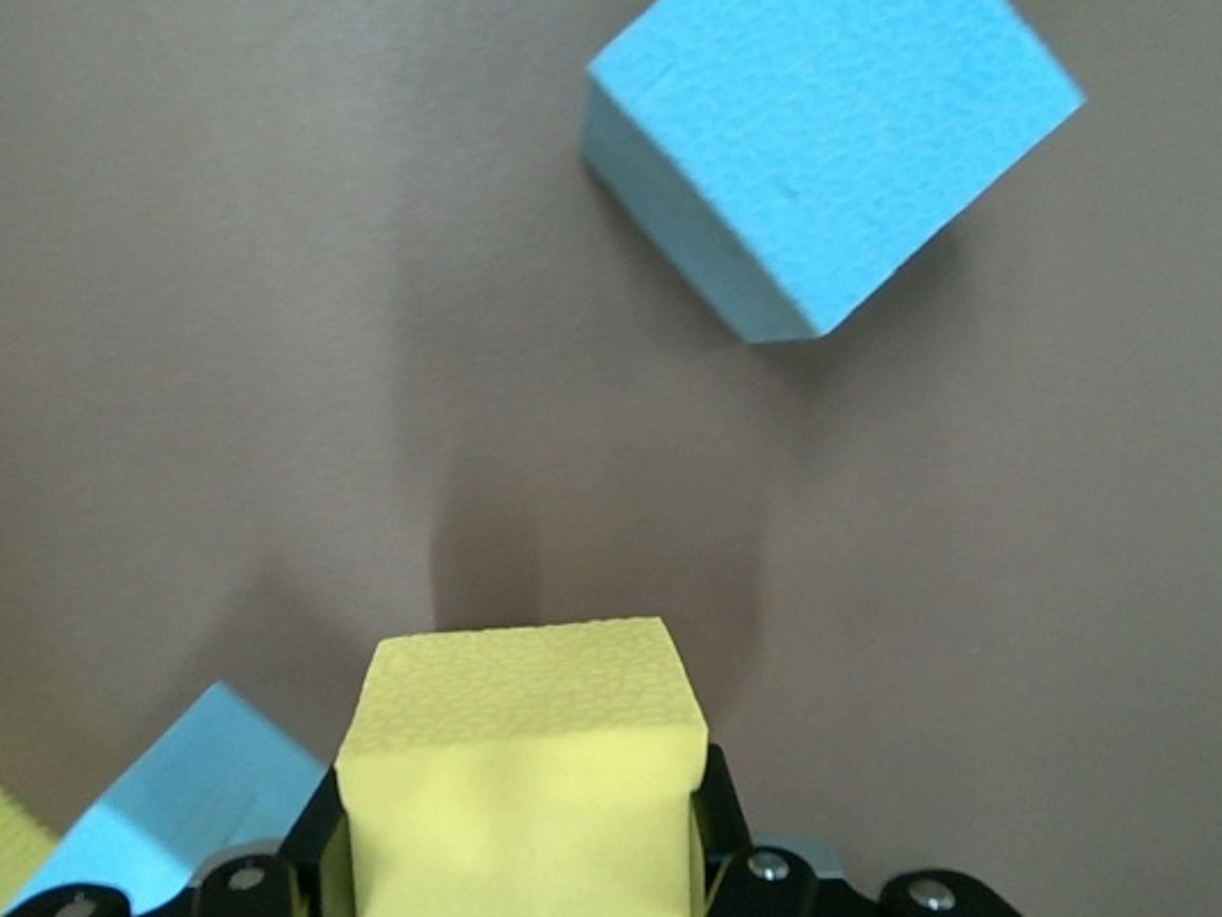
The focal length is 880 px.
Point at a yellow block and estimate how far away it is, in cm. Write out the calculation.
Location: (524, 763)
Endpoints: (349, 813), (688, 813)
Apparent size = 688 − 349 = 339 px
Real size ≈ 5.0 cm
Distance from the camera = focal length × real size / apparent size = 880 × 5.0 / 339 = 13.0 cm
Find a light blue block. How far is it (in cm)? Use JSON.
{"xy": [838, 80], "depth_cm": 14.3}
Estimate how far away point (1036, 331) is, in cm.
20.8
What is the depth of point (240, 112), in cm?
19.6
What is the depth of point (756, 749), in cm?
22.1
